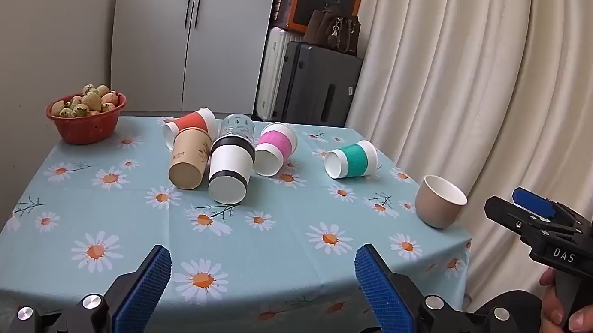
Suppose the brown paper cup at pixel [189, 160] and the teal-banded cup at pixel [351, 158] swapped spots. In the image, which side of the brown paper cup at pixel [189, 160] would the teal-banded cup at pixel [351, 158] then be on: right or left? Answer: Left
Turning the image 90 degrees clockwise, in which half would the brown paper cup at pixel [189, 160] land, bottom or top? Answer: Top
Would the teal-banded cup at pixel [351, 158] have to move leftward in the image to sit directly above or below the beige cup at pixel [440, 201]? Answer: No
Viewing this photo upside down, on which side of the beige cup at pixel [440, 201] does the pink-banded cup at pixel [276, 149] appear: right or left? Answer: Right
